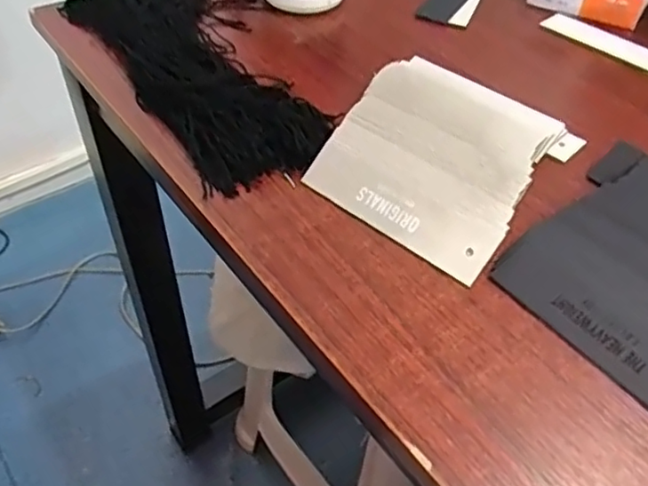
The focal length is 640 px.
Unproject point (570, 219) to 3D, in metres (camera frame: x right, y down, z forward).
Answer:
(0.140, -0.013, 0.368)

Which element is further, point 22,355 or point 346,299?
point 22,355

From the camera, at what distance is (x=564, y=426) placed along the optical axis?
0.956 feet

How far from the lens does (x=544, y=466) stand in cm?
27.8

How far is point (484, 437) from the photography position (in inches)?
11.27

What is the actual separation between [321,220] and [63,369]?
0.956 meters

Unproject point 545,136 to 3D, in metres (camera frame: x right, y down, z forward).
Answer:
(0.142, -0.069, 0.414)

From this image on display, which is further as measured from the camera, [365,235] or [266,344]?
[266,344]

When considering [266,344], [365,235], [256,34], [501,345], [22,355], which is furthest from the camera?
[22,355]

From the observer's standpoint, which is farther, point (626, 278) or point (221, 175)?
point (221, 175)

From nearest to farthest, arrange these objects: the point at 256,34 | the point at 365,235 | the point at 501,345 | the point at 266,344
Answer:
1. the point at 501,345
2. the point at 365,235
3. the point at 256,34
4. the point at 266,344

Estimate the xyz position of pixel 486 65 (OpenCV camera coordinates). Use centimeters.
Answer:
(14.0, -15.3, 55.4)

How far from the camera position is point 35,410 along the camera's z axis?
113.1 cm

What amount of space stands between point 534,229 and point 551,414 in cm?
11.4

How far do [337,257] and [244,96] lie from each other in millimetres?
138

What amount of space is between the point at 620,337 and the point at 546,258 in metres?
0.058

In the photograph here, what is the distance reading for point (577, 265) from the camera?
1.146ft

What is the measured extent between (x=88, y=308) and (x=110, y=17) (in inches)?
33.59

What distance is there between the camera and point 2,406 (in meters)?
1.112

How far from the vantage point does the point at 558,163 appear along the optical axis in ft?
1.428

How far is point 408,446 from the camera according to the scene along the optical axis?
11.17 inches

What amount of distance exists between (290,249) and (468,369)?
0.117m

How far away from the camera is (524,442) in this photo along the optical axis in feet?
0.935
